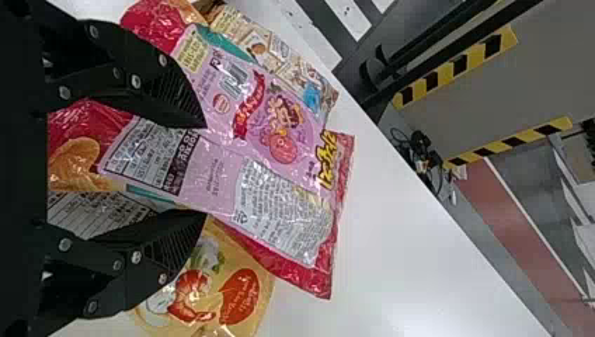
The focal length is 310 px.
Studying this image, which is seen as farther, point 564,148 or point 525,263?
point 564,148

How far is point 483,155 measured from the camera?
83.70 inches

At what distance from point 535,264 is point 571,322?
29.11 inches

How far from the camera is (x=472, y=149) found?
84.09 inches

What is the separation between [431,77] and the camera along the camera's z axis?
1993mm

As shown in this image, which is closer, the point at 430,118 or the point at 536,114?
the point at 536,114

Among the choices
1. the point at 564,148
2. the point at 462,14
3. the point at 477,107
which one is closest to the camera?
the point at 462,14

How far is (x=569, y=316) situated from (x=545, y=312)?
0.71 metres

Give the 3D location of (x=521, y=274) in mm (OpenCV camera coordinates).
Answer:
(1945, 954, 2683)

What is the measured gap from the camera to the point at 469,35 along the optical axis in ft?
3.56

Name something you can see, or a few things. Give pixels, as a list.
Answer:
- yellow bag [242, 298]
- pink bag [288, 138]

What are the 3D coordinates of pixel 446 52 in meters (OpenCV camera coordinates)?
(0.551, -0.437, 1.155)

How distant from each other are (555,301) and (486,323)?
344.0cm

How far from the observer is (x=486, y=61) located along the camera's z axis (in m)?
1.79

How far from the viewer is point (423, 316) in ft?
1.49

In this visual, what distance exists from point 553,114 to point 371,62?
3.763 ft

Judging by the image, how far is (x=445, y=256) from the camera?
21.61 inches

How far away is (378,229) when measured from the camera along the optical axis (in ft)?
1.50
